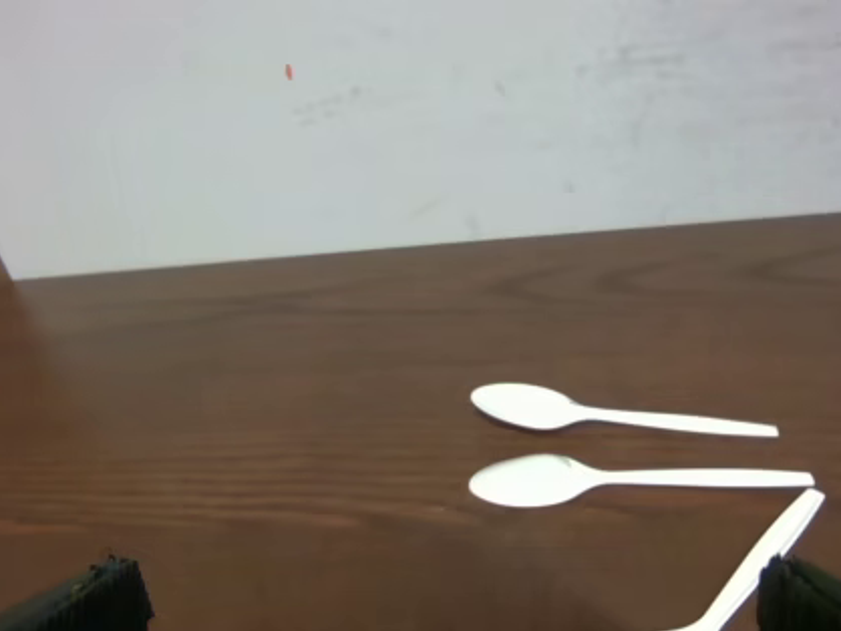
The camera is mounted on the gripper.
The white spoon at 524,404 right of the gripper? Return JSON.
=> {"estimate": true}
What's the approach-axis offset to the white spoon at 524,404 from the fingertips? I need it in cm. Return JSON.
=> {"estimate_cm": 26.4}
